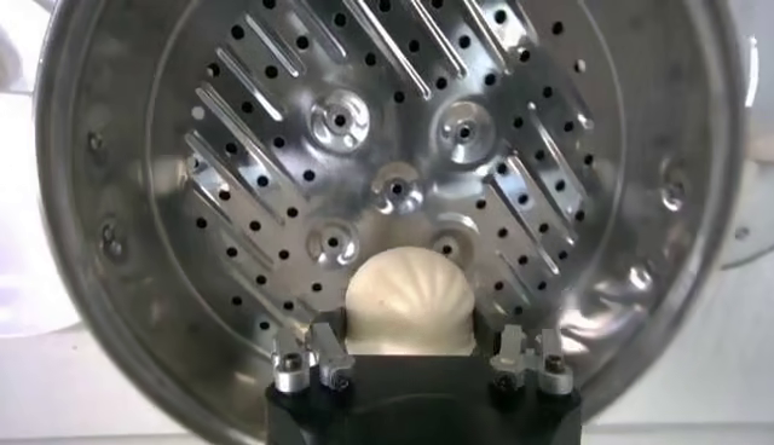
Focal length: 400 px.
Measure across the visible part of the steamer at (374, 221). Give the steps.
Physical size ≈ 29.5 cm
Edge pixels: (48, 221), (727, 221)
Size in pixels = 727 - 48 = 679 px
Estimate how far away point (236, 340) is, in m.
0.256
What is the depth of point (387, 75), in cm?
21.8
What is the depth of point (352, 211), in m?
0.240
